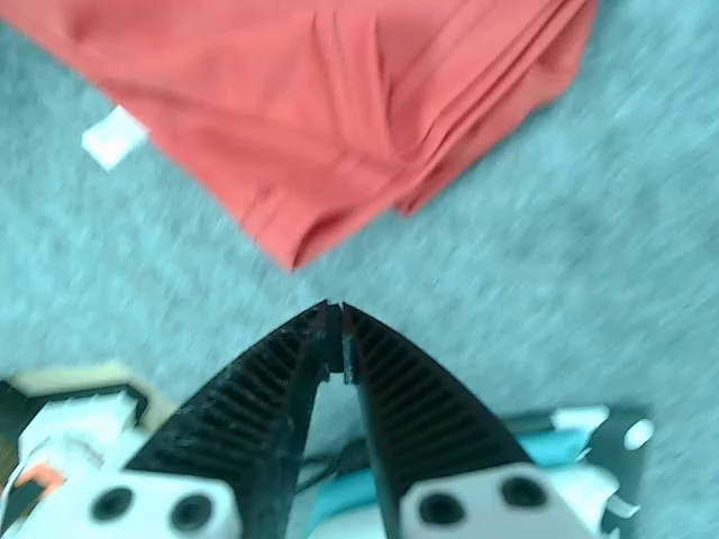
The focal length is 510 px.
Along the camera's viewing axis, the surface at (231, 310) is 0.23 metres out.
The surface at (419, 458) and the surface at (298, 241) are 0.12 metres apart.
Straight-line distance, the surface at (231, 310) to the surface at (161, 227): 0.05 metres.
The distance separating the surface at (198, 209) and the surface at (360, 345) is roughly 0.12 metres.
